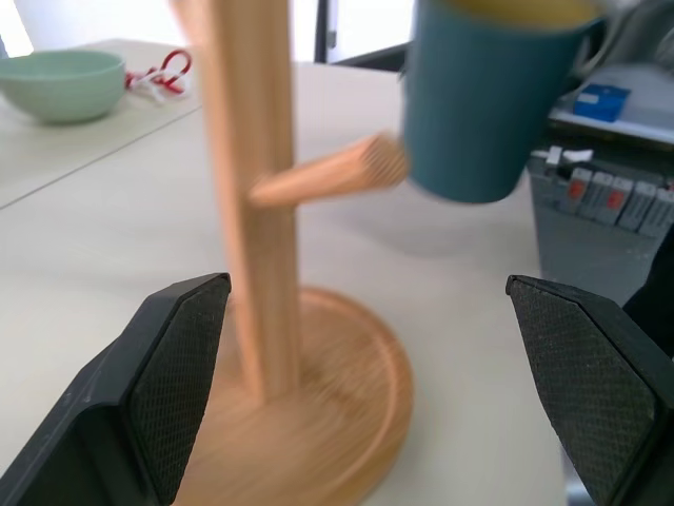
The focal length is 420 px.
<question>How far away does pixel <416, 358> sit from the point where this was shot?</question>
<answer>8.4 inches</answer>
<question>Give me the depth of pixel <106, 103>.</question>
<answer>17.5 inches</answer>
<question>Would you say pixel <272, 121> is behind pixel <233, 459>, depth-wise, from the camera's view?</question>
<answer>No</answer>
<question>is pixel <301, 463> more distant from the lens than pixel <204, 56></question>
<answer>Yes</answer>
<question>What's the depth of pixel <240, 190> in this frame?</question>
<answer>4.6 inches</answer>
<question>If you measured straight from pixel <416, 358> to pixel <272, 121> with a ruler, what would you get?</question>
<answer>5.8 inches</answer>
